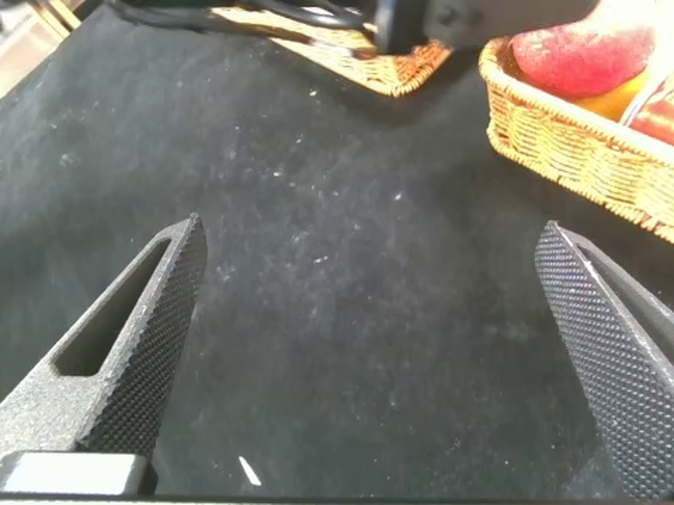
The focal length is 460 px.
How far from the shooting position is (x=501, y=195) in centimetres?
30.6

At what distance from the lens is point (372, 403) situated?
0.898ft

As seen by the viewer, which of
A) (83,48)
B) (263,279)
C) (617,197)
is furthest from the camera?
(83,48)

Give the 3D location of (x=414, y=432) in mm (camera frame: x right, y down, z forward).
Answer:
(44, 102, 257)

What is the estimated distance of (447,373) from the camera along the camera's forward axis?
26.6 cm

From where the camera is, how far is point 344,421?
0.903 ft

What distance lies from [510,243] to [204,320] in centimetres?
22.8

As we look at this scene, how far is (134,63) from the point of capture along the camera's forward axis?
1.901 ft

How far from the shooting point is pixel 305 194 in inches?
14.63

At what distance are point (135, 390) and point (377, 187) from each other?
0.910ft

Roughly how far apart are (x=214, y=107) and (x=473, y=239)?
313 millimetres

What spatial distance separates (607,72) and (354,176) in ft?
0.589

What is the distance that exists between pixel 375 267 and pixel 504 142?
0.406ft

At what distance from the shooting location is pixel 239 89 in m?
0.472

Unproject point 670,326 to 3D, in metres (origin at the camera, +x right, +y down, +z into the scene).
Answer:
(0.070, 0.016, 0.095)

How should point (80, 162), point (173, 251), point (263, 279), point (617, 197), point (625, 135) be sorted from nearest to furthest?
1. point (173, 251)
2. point (625, 135)
3. point (617, 197)
4. point (263, 279)
5. point (80, 162)

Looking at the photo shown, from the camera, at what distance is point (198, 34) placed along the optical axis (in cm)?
55.6

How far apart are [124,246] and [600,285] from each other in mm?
408

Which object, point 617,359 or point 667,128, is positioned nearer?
point 617,359

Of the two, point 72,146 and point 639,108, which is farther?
point 72,146

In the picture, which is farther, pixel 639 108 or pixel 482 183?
pixel 482 183

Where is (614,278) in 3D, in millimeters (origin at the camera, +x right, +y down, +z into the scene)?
(67, 6, 109)

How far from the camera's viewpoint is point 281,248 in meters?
0.354
